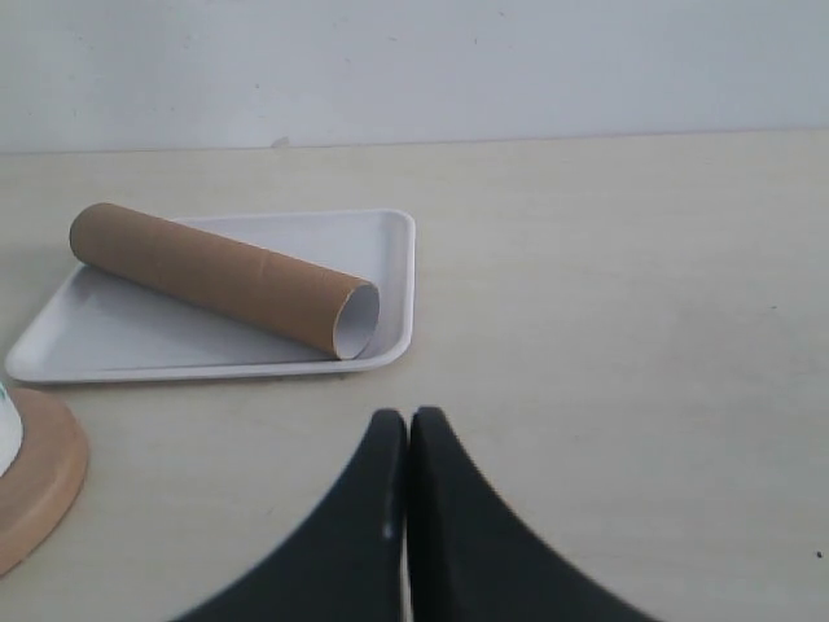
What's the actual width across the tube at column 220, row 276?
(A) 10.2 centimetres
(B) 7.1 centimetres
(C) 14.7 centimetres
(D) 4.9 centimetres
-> D
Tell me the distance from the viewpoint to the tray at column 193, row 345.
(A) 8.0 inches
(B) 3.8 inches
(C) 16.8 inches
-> C
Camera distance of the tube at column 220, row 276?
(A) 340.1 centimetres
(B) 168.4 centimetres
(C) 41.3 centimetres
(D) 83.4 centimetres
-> C
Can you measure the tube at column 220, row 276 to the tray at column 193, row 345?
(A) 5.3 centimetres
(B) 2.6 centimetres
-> A
